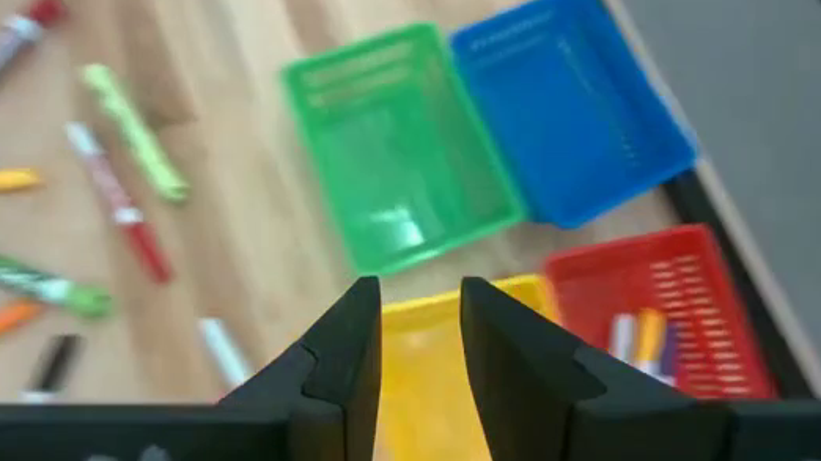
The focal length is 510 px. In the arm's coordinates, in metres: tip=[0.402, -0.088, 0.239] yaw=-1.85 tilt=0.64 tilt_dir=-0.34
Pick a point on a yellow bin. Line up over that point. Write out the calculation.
Yellow bin: at (416, 376)
Where the gripper would land: (368, 334)
Gap right in the image: about 0.033 m
Gap up in the image: about -0.027 m
Image right, in the arm's axes = (cos(yaw), sin(yaw)) = (cos(-1.85), sin(-1.85)) = (-0.276, -0.961)
Image up, in the arm's axes = (-sin(yaw), cos(yaw)) = (0.961, -0.276)
Move = gap right * image right + gap up * image up = 0.033 * (-0.276, -0.961) + (-0.027) * (0.961, -0.276) = (-0.035, -0.024) m
Goal = tip + move = (0.402, -0.088) + (-0.035, -0.024) = (0.367, -0.112) m
Length of the move = sqrt((-0.035)^2 + (-0.024)^2) = 0.042 m
Lined up to begin with (within 0.02 m)? 0.042 >= 0.02, so no
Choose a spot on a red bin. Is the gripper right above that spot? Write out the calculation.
Red bin: at (684, 260)
Where the gripper would land: (368, 334)
Gap right in the image: about 0.210 m
Gap up in the image: about 0.049 m
Image right, in the arm's axes = (cos(yaw), sin(yaw)) = (cos(-1.85), sin(-1.85)) = (-0.276, -0.961)
Image up, in the arm's axes = (-sin(yaw), cos(yaw)) = (0.961, -0.276)
Move = gap right * image right + gap up * image up = 0.210 * (-0.276, -0.961) + 0.049 * (0.961, -0.276) = (-0.011, -0.215) m
Goal = tip + move = (0.402, -0.088) + (-0.011, -0.215) = (0.391, -0.303) m
Length of the move = sqrt((-0.011)^2 + (-0.215)^2) = 0.215 m
Lined up (within 0.02 m)? 0.215 >= 0.02, so no
